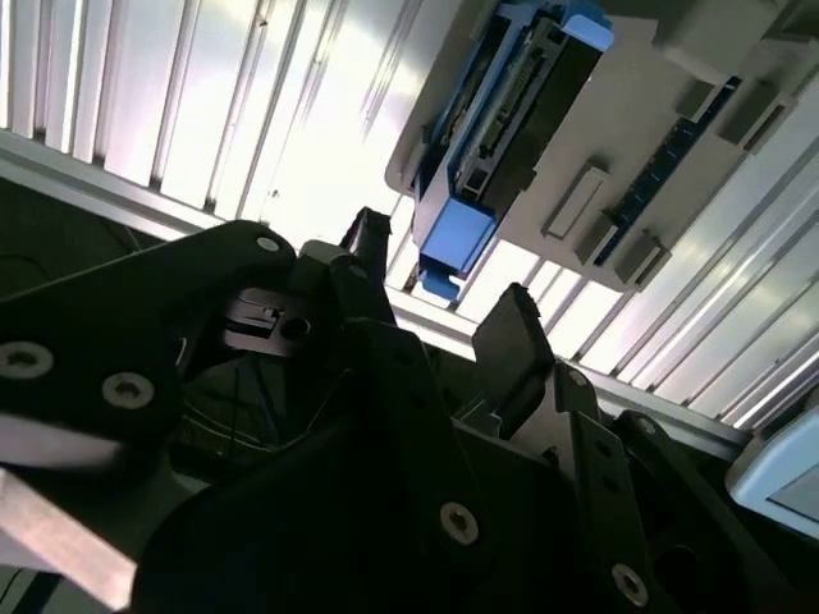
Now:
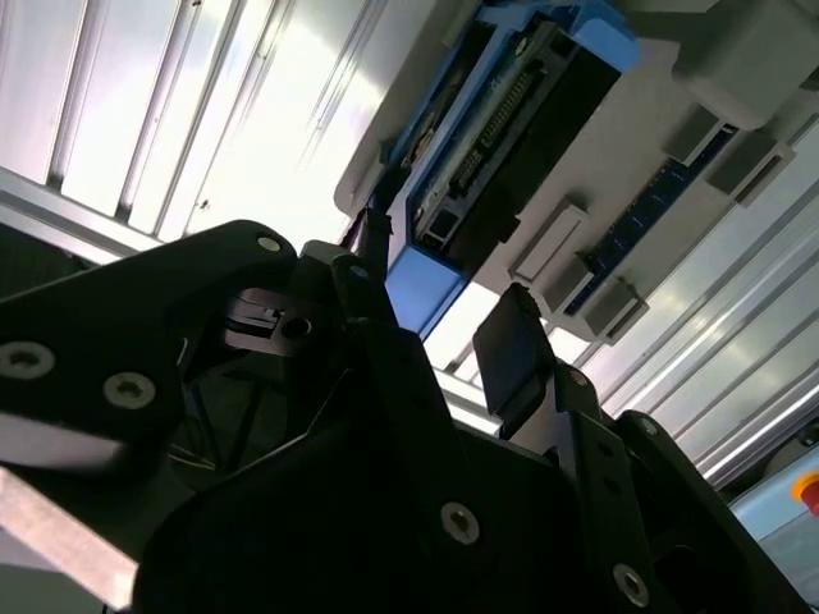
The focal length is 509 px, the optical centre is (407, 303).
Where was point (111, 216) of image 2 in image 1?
[201, 209]
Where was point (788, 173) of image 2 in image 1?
[794, 119]
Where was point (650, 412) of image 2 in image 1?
[685, 357]
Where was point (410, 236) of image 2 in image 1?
[451, 192]
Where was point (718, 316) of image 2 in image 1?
[741, 263]
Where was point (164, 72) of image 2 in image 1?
[239, 84]
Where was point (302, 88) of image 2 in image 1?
[353, 86]
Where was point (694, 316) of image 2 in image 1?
[718, 263]
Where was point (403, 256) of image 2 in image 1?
[447, 206]
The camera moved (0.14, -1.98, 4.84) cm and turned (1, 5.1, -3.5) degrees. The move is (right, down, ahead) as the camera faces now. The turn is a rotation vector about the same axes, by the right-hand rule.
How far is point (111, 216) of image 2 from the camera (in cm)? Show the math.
In image 1: (201, 209)
Lens distortion: small
Without the rotation = (201, 209) rotated by (-1, -5.1, 3.5) degrees = (153, 200)
Parallax in x = 153 - 111 = 42 px
Pixels from centre = 153 - 407 = -254 px
Depth = (focal length · move right - pixels from centre · move ahead) / parallax = (509 · 0.14 - (-254) · 4.84) / 42 = (71.26 - (-1229.36)) / 42 = 1300.62 / 42 = 31.0 cm
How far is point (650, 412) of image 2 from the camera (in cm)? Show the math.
In image 1: (685, 357)
Lens distortion: small
Without the rotation = (685, 357) rotated by (-1, -5.1, 3.5) degrees = (625, 378)
Parallax in y = 378 - 412 = -34 px
Pixels from centre = 378 - 303 = 75 px
Depth = (focal length · move down - pixels from centre · move ahead) / parallax = (509 · (-1.98) - 75 · 4.84) / (-34) = (-1007.82 - 363) / (-34) = -1370.82 / (-34) = 40.3 cm
